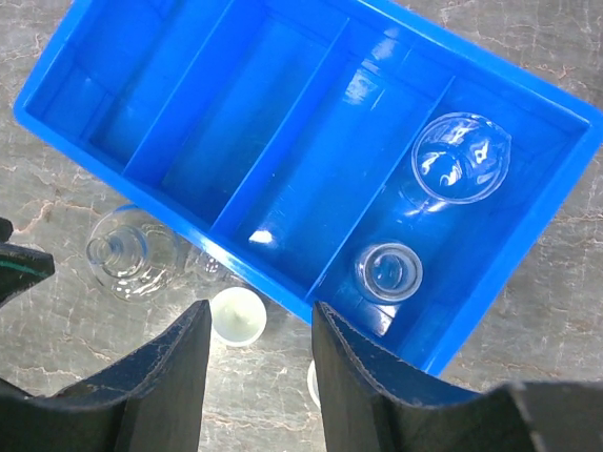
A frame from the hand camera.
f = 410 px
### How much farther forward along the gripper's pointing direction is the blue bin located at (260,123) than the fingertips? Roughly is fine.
23 cm

